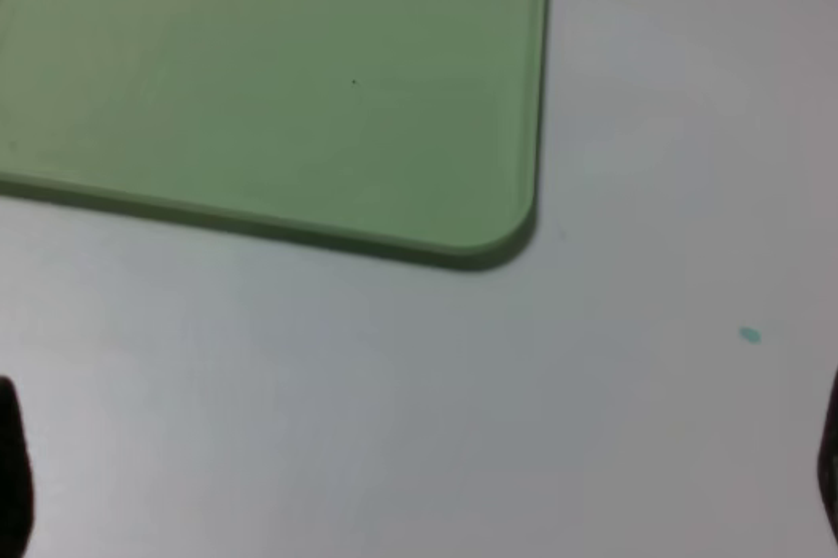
Input: For alignment with the tray near (255, 19), would you move the gripper left or right?
Output: Left.
Input: Would moving the gripper 600 mm in its pointing direction leave it still before the tray near (255, 19)?
Output: Nope.
